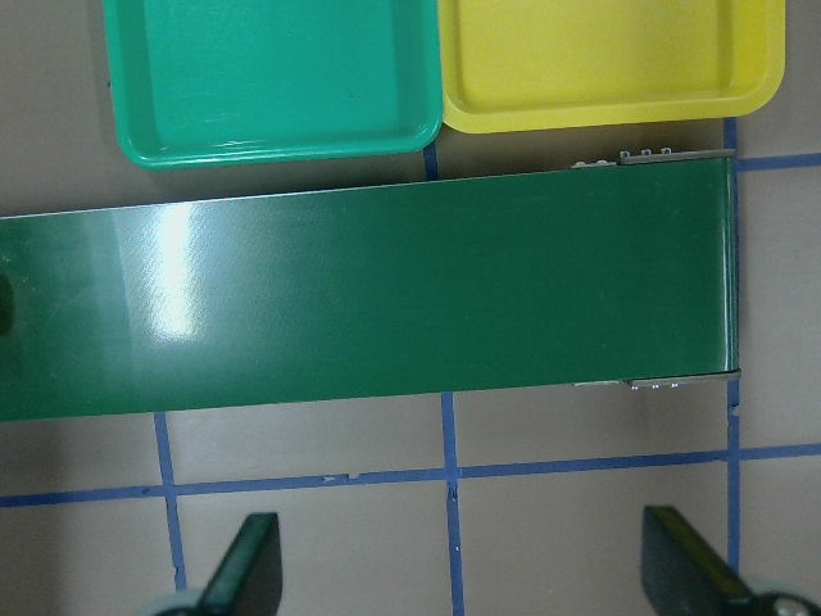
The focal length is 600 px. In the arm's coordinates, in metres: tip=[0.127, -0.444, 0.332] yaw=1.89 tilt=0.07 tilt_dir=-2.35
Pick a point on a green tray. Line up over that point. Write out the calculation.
Green tray: pixel (223, 82)
Where the gripper would land: (442, 368)
Error right in the image: about -0.167 m
Error up in the image: about 0.223 m
Image right, in the arm's axes = (cos(yaw), sin(yaw)) = (cos(1.89), sin(1.89)) = (-0.314, 0.949)
Image up, in the arm's axes = (-sin(yaw), cos(yaw)) = (-0.949, -0.314)
Move = error right * image right + error up * image up = -0.167 * (-0.314, 0.949) + 0.223 * (-0.949, -0.314) = (-0.159, -0.229) m
Target = tip + move = (0.127, -0.444) + (-0.159, -0.229) = (-0.032, -0.673) m
Distance to move = sqrt((-0.159)^2 + (-0.229)^2) = 0.279 m
Lined up already (within 0.02 m)? 0.279 >= 0.02, so no
